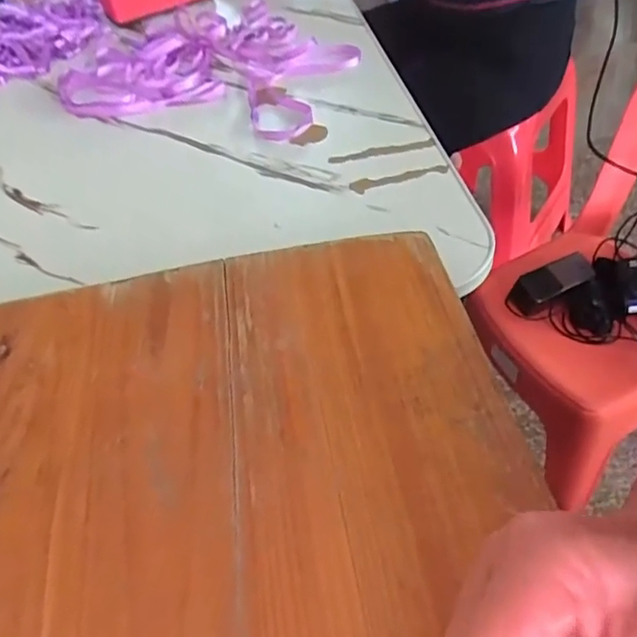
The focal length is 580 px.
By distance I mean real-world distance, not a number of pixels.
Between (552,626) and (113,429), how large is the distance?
23.8 centimetres

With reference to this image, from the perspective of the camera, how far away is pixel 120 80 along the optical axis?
0.71 m

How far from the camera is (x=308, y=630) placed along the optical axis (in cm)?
23.6

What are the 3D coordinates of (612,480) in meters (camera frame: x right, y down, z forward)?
(0.534, 0.294, 1.010)

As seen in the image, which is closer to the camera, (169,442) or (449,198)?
(169,442)

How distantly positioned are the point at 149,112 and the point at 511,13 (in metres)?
0.61

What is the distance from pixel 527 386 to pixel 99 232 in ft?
2.10

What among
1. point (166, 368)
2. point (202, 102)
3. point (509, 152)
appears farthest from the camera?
point (509, 152)

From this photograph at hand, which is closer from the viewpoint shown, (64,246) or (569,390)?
(64,246)

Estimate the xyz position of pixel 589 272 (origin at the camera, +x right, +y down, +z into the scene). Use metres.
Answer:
(0.424, -0.072, 0.872)

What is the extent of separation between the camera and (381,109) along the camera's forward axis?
59.7 centimetres

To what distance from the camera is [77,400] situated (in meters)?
0.33

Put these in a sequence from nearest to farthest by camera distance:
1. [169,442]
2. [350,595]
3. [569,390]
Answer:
[350,595], [169,442], [569,390]

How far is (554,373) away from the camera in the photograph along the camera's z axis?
0.86 m

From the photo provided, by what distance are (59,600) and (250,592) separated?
0.08 m

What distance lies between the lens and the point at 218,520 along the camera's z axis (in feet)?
0.88

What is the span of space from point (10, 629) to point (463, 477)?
20.6 centimetres

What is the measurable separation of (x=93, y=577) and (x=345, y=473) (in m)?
0.12

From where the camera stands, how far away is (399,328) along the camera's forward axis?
335 mm

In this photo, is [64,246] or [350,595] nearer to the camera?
[350,595]

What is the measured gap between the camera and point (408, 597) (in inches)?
9.39

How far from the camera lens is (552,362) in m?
0.86

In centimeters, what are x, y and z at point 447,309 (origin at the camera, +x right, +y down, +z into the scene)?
(7.9, -0.5, 34.5)
